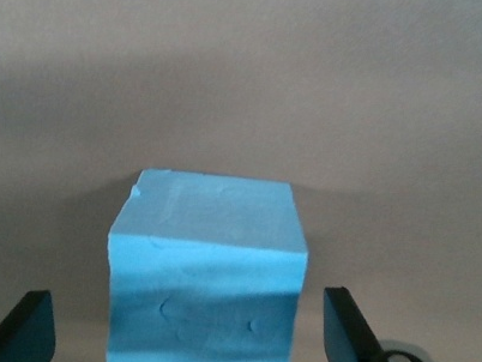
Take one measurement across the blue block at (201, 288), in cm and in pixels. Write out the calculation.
True span ≈ 5.7 cm
Endpoints: (110, 279), (298, 298)
Apparent span = √((298 − 110)² + (298 − 279)²) = 189 px
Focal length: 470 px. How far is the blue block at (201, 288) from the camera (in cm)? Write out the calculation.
Distance from the camera = focal length × true span ÷ apparent span = 470 × 5.7 ÷ 189 = 14.2 cm
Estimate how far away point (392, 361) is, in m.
0.11
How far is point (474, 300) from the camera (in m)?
0.21
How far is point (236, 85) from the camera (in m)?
0.18
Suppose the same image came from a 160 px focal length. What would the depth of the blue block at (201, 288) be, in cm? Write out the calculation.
Distance from the camera = focal length × true span ÷ apparent span = 160 × 5.7 ÷ 189 = 4.8 cm
